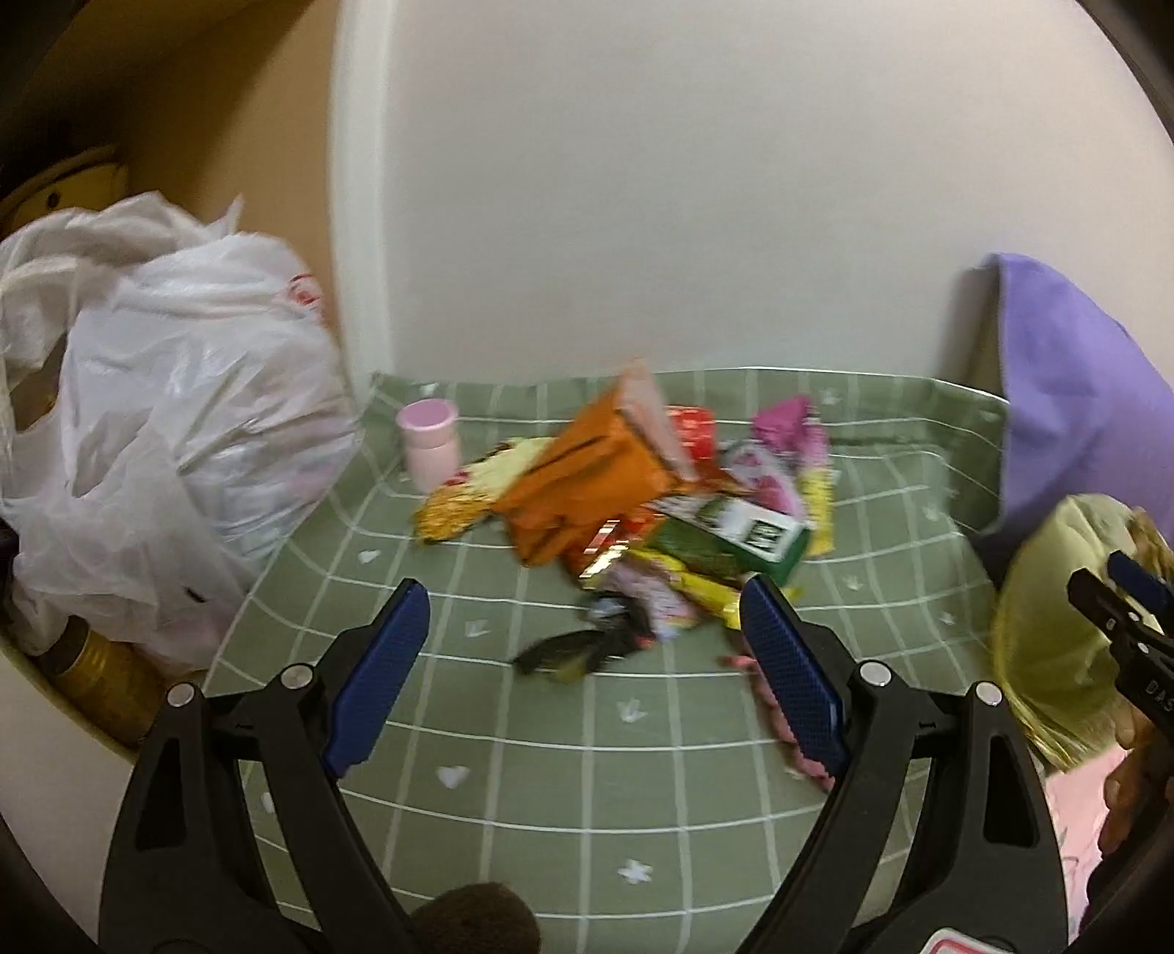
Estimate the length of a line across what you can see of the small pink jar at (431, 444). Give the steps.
True size: about 4.8 cm
Opposite edges: (403, 451), (459, 439)
Size in the image = sqrt((459 - 403)^2 + (451 - 439)^2) = 57 px
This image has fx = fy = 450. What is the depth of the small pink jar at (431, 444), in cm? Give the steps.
Depth = focal length * true size / size in the image = 450 * 4.8 / 57 = 37.9 cm
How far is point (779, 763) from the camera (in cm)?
20.2
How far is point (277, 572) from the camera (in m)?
0.252
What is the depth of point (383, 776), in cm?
18.4
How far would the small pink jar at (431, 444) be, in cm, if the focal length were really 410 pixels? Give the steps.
Depth = focal length * true size / size in the image = 410 * 4.8 / 57 = 34.5 cm
